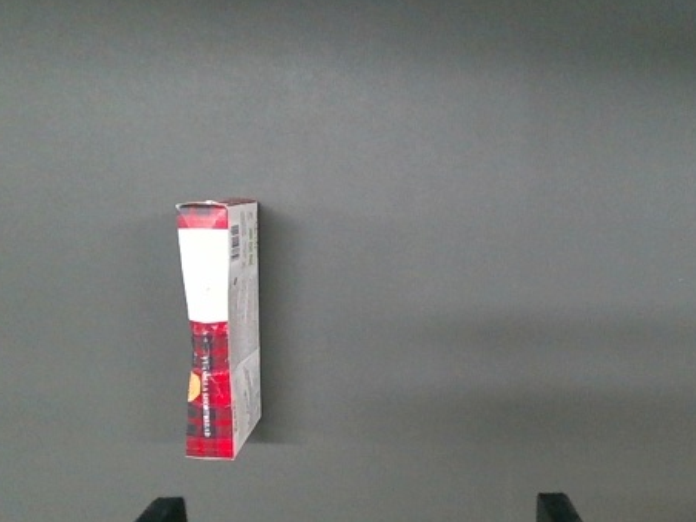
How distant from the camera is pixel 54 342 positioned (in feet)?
1.88

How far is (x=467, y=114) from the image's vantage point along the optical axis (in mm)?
517

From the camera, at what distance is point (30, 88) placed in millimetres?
546

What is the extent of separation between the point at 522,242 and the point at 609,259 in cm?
8.0

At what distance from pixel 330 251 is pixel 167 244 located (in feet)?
0.48

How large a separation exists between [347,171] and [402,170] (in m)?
0.05

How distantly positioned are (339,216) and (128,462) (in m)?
0.32

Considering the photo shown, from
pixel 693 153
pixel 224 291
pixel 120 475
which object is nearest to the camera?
pixel 224 291

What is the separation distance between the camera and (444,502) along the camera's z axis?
0.56m

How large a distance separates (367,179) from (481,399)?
229 millimetres

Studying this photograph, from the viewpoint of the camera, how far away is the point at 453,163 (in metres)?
0.52

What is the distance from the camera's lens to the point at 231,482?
57.9 cm

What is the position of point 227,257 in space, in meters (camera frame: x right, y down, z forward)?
(-0.088, -0.002, 0.454)

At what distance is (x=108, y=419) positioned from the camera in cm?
58.0

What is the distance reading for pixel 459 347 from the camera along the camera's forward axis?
543 mm

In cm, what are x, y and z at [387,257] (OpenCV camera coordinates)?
(3.6, -0.2, 54.0)

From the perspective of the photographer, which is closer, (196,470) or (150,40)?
(150,40)

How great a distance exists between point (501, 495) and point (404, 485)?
0.10 meters

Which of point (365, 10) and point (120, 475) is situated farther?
point (120, 475)

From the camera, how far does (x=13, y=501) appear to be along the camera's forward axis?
60.0cm

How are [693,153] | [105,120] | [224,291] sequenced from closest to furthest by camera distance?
[224,291]
[693,153]
[105,120]

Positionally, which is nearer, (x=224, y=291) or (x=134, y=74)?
(x=224, y=291)

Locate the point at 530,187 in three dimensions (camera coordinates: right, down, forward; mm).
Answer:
(161, -65, 520)
